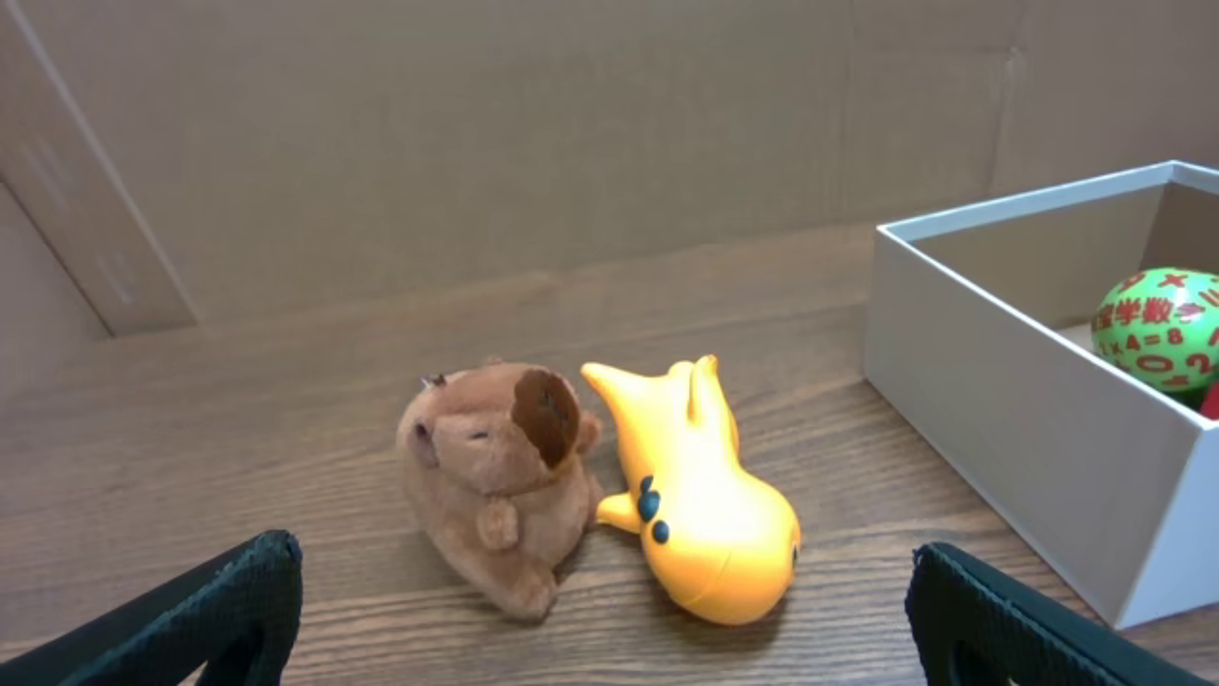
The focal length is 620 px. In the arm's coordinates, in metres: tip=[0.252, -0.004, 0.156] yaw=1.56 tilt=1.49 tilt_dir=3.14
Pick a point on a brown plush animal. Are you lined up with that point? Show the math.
Brown plush animal: pixel (499, 475)
Spot straight below the gripper: below the picture
Gap right in the picture ≈ -0.056 m
Gap up in the picture ≈ 0.120 m
Picture right, in the arm's axes = (cos(yaw), sin(yaw)) = (cos(1.56), sin(1.56)) = (0.011, 1.000)
Picture up, in the arm's axes = (-sin(yaw), cos(yaw)) = (-1.000, 0.011)
Move = gap right × picture right + gap up × picture up = -0.056 × (0.011, 1.000) + 0.120 × (-1.000, 0.011) = (-0.121, -0.055) m
New position = tip + move = (0.252, -0.004) + (-0.121, -0.055) = (0.131, -0.059) m
Distance to move = √((-0.121)² + (-0.055)²) = 0.133 m
Lined up (within 0.02 m)? 0.133 ≥ 0.02, so no
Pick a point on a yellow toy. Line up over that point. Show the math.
Yellow toy: pixel (696, 500)
Spot straight below the gripper: below the picture
Gap right in the picture ≈ 0.020 m
Gap up in the picture ≈ 0.112 m
Picture right, in the arm's axes = (cos(yaw), sin(yaw)) = (cos(1.56), sin(1.56)) = (0.011, 1.000)
Picture up, in the arm's axes = (-sin(yaw), cos(yaw)) = (-1.000, 0.011)
Move = gap right × picture right + gap up × picture up = 0.020 × (0.011, 1.000) + 0.112 × (-1.000, 0.011) = (-0.112, 0.021) m
New position = tip + move = (0.252, -0.004) + (-0.112, 0.021) = (0.140, 0.017) m
Distance to move = √((-0.112)² + 0.021²) = 0.114 m
Already lined up (within 0.02 m)? 0.114 ≥ 0.02, so no
